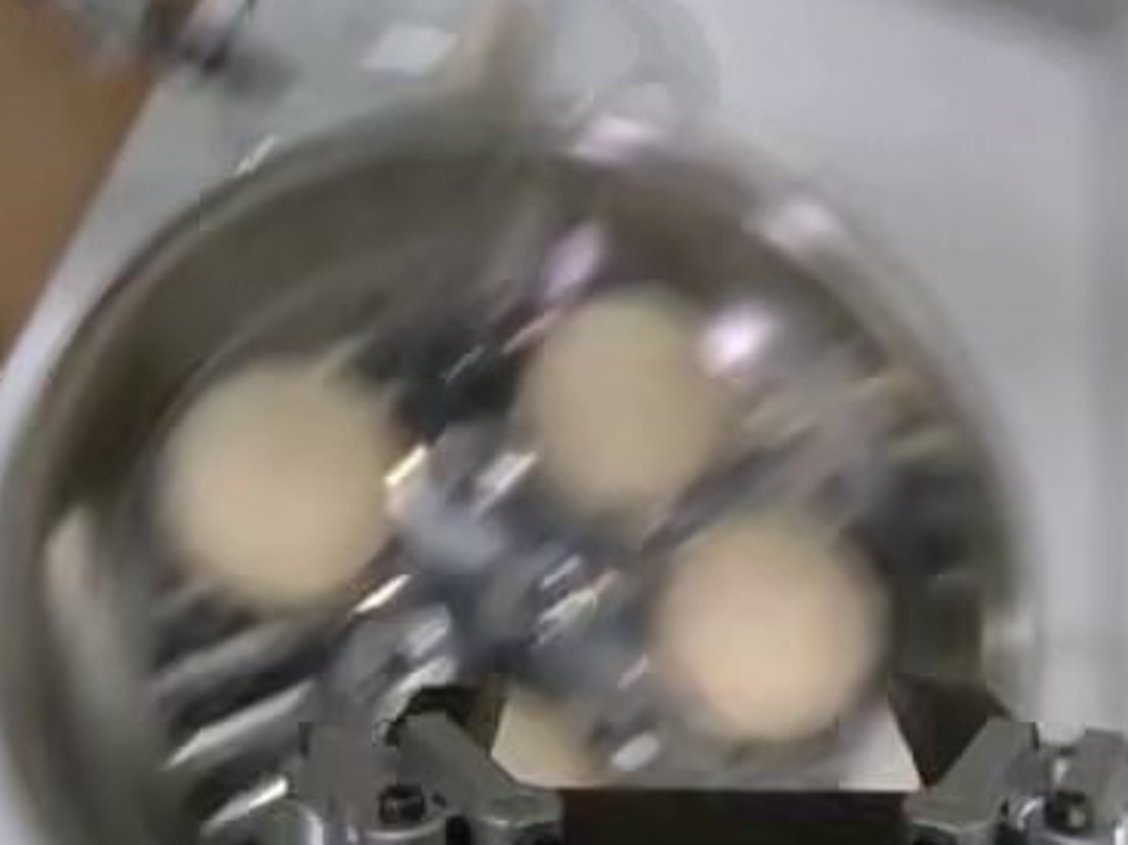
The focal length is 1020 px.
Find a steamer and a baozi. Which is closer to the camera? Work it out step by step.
Steamer: at (75, 468), depth: about 29.0 cm
Baozi: at (766, 625), depth: about 32.3 cm
Depths: 29.0 < 32.3
Closer to the camera: steamer
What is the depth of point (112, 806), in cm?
27.6
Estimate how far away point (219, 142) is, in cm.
56.6
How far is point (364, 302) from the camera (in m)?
0.377
